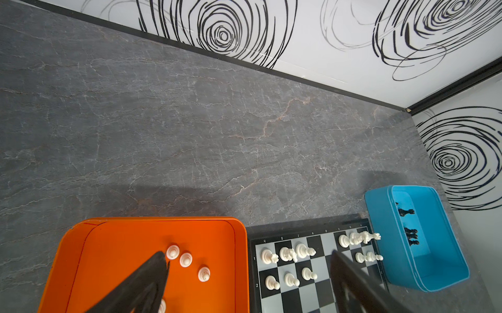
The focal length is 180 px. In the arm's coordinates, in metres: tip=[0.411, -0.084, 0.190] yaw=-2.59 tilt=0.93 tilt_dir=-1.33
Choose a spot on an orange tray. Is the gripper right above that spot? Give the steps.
Orange tray: pixel (105, 247)
Spot straight below the gripper: (199, 248)
Offset right in the picture: about -0.109 m
Offset up in the picture: about 0.004 m
Picture right, in the arm's axes = (cos(yaw), sin(yaw)) = (cos(-2.59), sin(-2.59)) = (-0.852, -0.524)
Picture up, in the arm's axes = (-sin(yaw), cos(yaw)) = (0.524, -0.852)
Move = offset right * picture right + offset up * picture up = -0.109 * (-0.852, -0.524) + 0.004 * (0.524, -0.852) = (0.095, 0.054) m
New position = tip + move = (0.411, -0.084) + (0.095, 0.054) = (0.506, -0.030) m
Distance to move = sqrt(0.095^2 + 0.054^2) = 0.109 m
Lined up (within 0.02 m)? 0.109 >= 0.02, so no
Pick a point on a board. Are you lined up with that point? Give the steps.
Board: pixel (311, 297)
Spot straight below the gripper: (199, 248)
Offset right in the picture: about 0.171 m
Offset up in the picture: about -0.067 m
Picture right, in the arm's axes = (cos(yaw), sin(yaw)) = (cos(-2.59), sin(-2.59)) = (-0.852, -0.524)
Picture up, in the arm's axes = (-sin(yaw), cos(yaw)) = (0.524, -0.852)
Move = offset right * picture right + offset up * picture up = 0.171 * (-0.852, -0.524) + (-0.067) * (0.524, -0.852) = (-0.181, -0.033) m
New position = tip + move = (0.411, -0.084) + (-0.181, -0.033) = (0.230, -0.117) m
Distance to move = sqrt((-0.181)^2 + (-0.033)^2) = 0.184 m
Lined up (within 0.02 m)? 0.184 >= 0.02, so no
